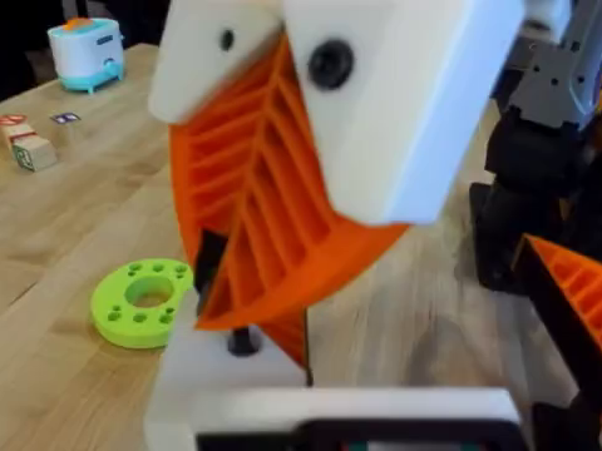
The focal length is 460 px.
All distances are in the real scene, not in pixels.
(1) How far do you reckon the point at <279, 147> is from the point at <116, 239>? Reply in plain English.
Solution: Straight-line distance, the point at <279, 147> to the point at <116, 239>: 0.368 m.
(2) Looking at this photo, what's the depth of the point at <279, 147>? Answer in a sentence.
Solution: The camera depth at the point at <279, 147> is 0.130 m.
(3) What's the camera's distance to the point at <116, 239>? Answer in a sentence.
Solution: The point at <116, 239> appears at a camera distance of 0.451 m.
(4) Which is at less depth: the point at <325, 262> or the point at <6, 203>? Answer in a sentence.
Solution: Comparing the point at <325, 262> and the point at <6, 203>, the smaller distance from the camera belongs to the point at <325, 262>.
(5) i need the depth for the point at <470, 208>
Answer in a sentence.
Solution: Measured from the camera, the point at <470, 208> is 0.552 m away.
